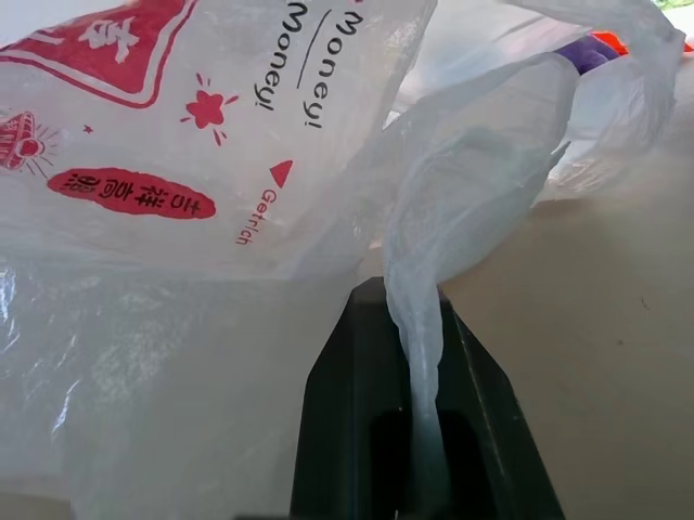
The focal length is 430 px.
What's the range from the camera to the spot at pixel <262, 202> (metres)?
Measured from the camera, the spot at pixel <262, 202> is 0.184 m away.
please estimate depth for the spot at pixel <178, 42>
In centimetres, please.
Seen from the camera, the spot at pixel <178, 42> lies at a depth of 17.5 cm.
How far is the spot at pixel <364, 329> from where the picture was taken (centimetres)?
The spot at pixel <364, 329> appears at a camera distance of 6.8 cm.
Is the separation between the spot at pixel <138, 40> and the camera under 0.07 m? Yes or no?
No
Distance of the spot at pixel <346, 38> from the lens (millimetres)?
The camera is separated from the spot at pixel <346, 38> by 179 mm.
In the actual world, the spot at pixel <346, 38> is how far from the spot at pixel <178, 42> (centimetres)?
A string stretched from the spot at pixel <346, 38> to the spot at pixel <178, 42> would measure 7.0 cm.
